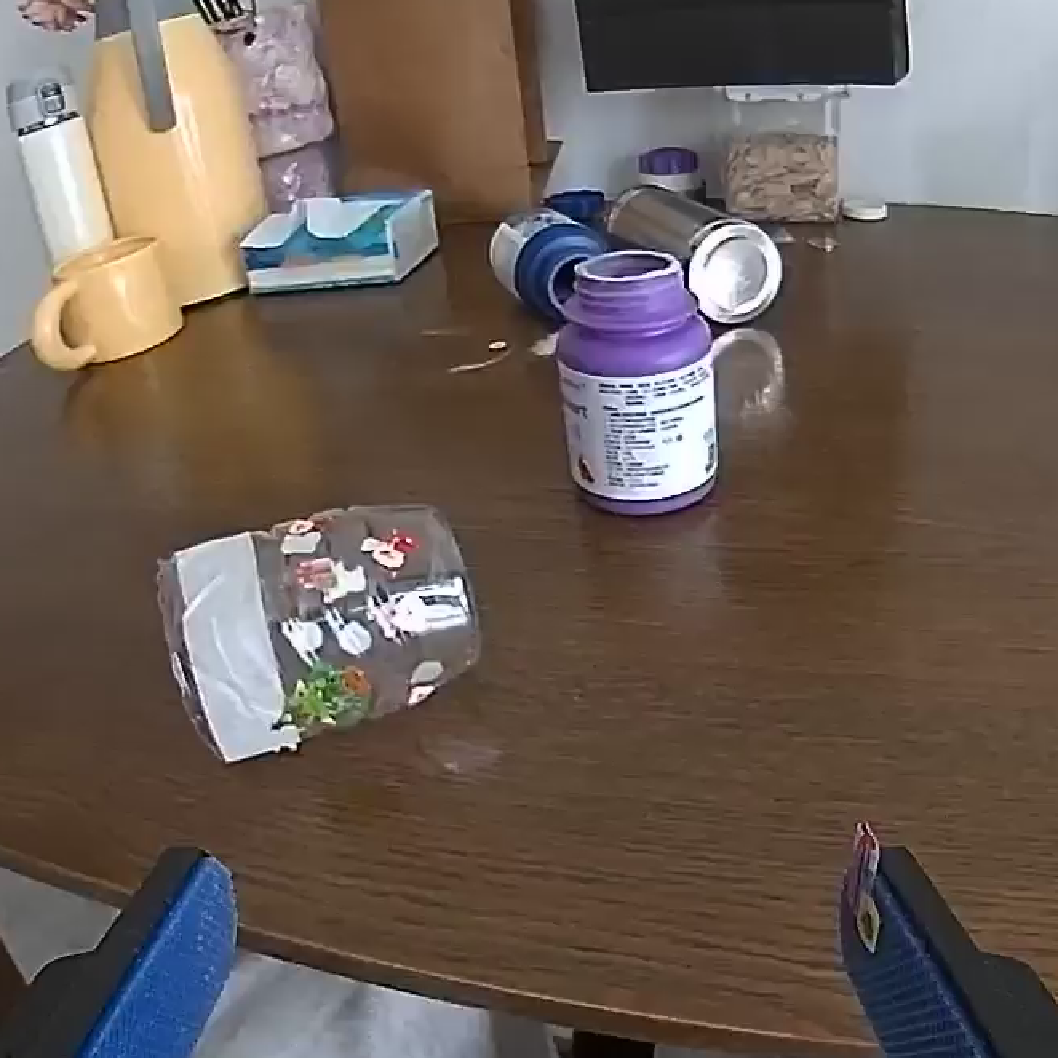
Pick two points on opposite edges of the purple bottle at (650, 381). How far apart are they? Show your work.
Real span: about 6.1 cm
Endpoints: (558, 386), (714, 378)
Apparent span = sqrt((714 - 558)^2 + (386 - 378)^2) = 156 px
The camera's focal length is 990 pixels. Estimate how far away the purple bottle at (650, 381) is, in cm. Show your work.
Distance = focal length * real span / apparent span = 990 * 6.1 / 156 = 38.7 cm
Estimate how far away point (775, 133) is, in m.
0.715
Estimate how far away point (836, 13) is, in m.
0.608
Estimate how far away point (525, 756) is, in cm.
29.9
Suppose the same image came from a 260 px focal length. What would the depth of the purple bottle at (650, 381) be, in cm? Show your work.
Distance = focal length * real span / apparent span = 260 * 6.1 / 156 = 10.2 cm
